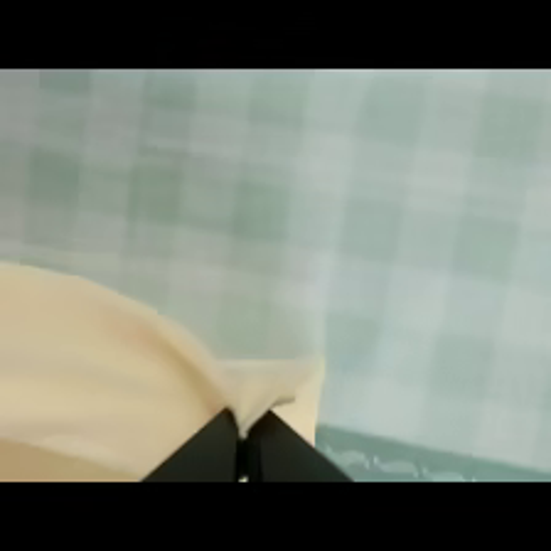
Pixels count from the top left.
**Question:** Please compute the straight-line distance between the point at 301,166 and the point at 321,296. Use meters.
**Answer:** ~0.10 m

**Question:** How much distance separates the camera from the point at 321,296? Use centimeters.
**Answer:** Estimated at 43 cm.

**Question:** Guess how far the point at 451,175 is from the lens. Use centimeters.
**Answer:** Somewhere near 41 cm.

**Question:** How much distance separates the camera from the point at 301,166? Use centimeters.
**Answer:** Approximately 42 cm.

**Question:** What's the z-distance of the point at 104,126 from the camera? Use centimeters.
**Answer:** 43 cm from the camera.

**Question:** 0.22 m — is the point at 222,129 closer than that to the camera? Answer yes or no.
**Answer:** no

